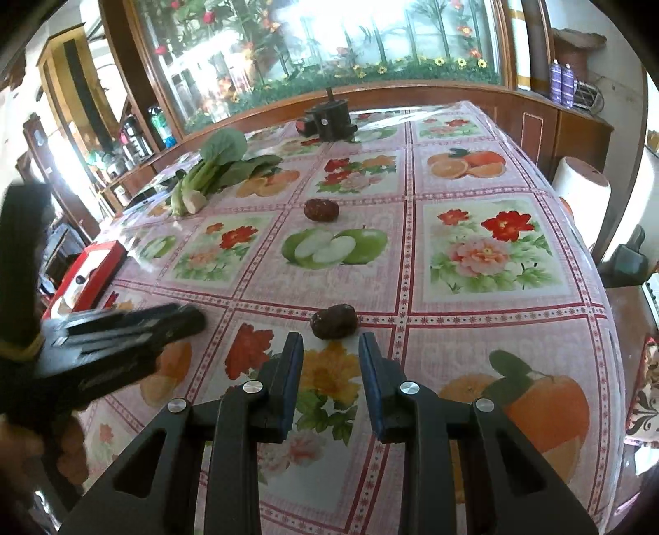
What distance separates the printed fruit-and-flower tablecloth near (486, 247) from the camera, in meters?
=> 0.146
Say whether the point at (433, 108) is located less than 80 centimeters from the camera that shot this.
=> Yes.
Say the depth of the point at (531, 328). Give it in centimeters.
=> 10.1
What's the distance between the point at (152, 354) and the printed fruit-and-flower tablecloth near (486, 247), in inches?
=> 8.1
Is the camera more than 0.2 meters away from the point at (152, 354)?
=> No.
